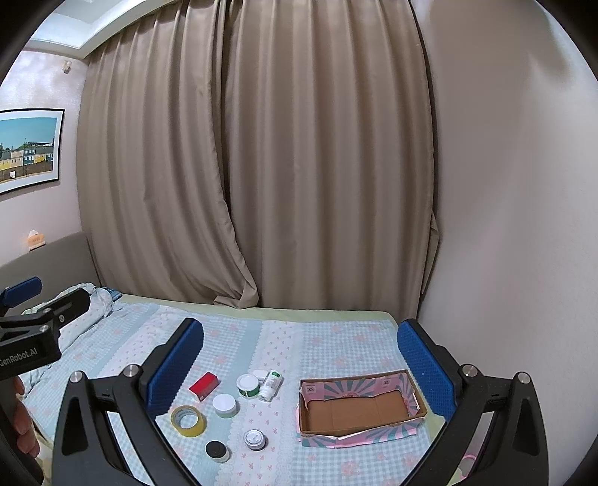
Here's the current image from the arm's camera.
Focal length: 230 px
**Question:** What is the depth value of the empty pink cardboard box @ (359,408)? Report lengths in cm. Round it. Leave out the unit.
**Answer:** 56

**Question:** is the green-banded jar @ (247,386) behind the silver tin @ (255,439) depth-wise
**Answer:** Yes

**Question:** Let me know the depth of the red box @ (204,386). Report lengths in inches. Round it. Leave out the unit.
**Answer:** 24

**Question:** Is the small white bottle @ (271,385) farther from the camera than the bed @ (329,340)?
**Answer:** No

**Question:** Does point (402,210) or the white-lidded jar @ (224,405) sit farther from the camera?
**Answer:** point (402,210)

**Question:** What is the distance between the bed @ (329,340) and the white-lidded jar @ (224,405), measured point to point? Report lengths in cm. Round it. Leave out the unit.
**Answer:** 49

